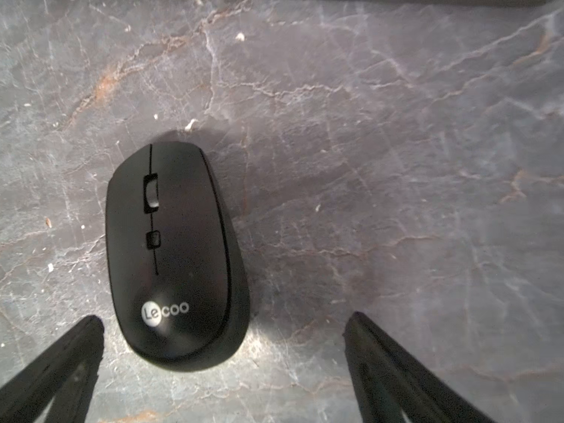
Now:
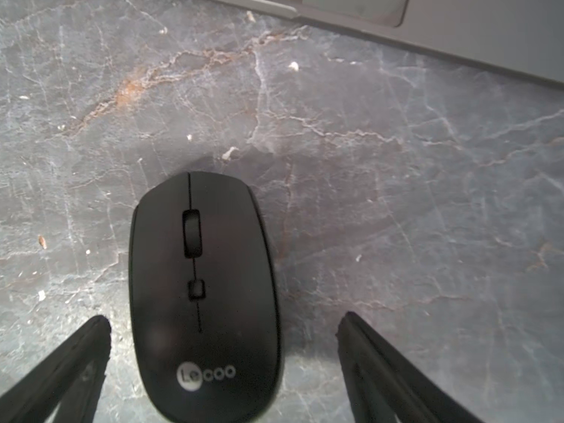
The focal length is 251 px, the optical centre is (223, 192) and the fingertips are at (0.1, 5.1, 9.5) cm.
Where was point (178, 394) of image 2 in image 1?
[141, 329]
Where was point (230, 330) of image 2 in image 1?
[183, 272]
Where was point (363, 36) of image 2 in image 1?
out of view
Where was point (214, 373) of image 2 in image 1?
[170, 309]
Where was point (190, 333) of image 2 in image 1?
[148, 277]
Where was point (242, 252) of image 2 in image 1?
[191, 204]
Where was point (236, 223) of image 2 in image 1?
[187, 180]
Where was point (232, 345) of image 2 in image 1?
[185, 284]
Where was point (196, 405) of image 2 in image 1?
[156, 338]
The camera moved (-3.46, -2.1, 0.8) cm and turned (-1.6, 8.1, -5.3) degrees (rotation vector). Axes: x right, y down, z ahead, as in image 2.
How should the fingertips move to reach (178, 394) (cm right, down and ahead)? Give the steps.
In image 1: (141, 329)
Lens distortion: small
With the camera's turn undone = (141, 329) rotated by (1.6, -8.1, 5.3) degrees = (88, 318)
Disparity in x = 88 − 178 = -90 px
Pixels from centre = 88 − 223 = -135 px
Depth = (focal length × move right − pixels from centre × move ahead) / disparity = (251 × (-3.46) − (-135) × 0.8) / (-90) = (-868.46 − (-108)) / (-90) = -760.46 / (-90) = 8.4 cm
Right of the camera ≈ -1.5 cm
Down from the camera ≈ 6.4 cm
From the fingertips = (right, down, depth) − fingertips = (-1.5, 6.4, 8.4) − (0.1, 5.1, 9.5) = (-1.6, 1.3, -1.1) cm
Between the fingers? yes
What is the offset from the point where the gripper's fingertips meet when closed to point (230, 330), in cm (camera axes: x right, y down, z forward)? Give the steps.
In image 1: (183, 272)
Lens distortion: small
With the camera's turn undone = (183, 272) rotated by (1.6, -8.1, 5.3) degrees = (139, 261)
Disparity in x = 139 − 230 = -91 px
Pixels from centre = 139 − 223 = -84 px
Depth = (focal length × move right − pixels from centre × move ahead) / disparity = (251 × (-3.46) − (-84) × 0.8) / (-91) = (-868.46 − (-67.2)) / (-91) = -801.26 / (-91) = 8.8 cm
Right of the camera ≈ 0.3 cm
Down from the camera ≈ 4.5 cm
From the fingertips = (right, down, depth) − fingertips = (0.3, 4.5, 8.8) − (0.1, 5.1, 9.5) = (0.2, -0.6, -0.7) cm
Between the fingers? yes
